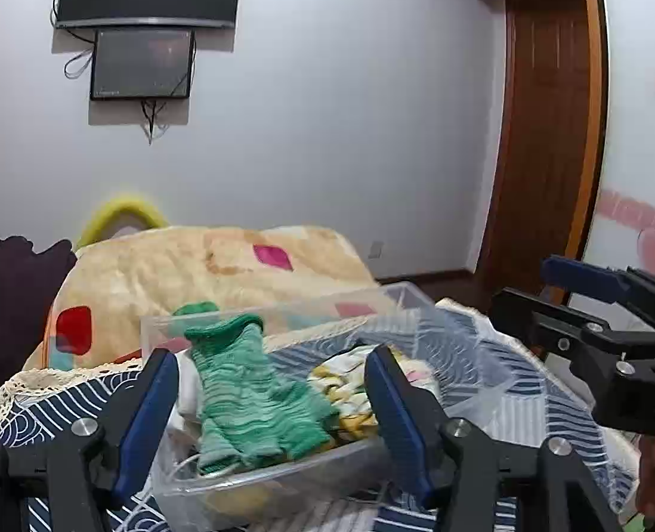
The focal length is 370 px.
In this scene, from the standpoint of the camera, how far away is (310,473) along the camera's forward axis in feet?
0.586

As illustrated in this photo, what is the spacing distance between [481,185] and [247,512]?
2493 mm

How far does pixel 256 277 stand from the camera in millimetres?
711

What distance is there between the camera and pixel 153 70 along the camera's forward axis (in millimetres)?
1125

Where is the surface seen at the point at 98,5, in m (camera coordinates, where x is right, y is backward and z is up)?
(-0.815, -0.913, 0.997)

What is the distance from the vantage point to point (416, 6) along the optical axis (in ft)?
5.246

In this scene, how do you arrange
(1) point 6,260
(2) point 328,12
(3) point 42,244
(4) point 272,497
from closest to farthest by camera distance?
(4) point 272,497
(1) point 6,260
(3) point 42,244
(2) point 328,12

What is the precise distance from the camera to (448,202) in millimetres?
2205

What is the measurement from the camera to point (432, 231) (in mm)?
2234

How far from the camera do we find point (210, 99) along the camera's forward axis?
4.404ft

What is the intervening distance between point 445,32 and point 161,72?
1.586 metres

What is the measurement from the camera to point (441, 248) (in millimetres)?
2335

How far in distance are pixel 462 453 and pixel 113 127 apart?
153.3cm

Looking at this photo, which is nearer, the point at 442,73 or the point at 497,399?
the point at 497,399

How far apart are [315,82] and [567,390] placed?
1.571 m

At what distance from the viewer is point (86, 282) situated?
0.583m

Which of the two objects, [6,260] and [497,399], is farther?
[6,260]

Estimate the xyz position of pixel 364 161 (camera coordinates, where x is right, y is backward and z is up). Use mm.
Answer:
(195, -1808, 527)

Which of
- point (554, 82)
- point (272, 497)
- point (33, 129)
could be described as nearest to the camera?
point (272, 497)

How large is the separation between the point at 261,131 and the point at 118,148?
0.616 m

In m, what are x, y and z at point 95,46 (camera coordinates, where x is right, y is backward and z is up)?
(-0.825, -0.977, 0.829)

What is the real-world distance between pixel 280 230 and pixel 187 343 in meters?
0.703

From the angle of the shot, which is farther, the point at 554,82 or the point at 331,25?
the point at 554,82
